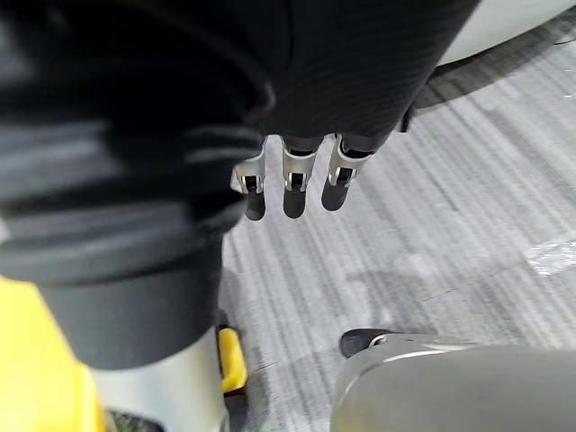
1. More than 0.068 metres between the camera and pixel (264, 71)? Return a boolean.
False
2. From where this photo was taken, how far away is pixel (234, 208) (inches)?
2.4 inches
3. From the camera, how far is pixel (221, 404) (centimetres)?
7.3 centimetres
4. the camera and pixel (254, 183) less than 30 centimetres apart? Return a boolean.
True
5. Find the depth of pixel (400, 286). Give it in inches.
21.4 inches
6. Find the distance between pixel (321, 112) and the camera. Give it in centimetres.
7.5 centimetres
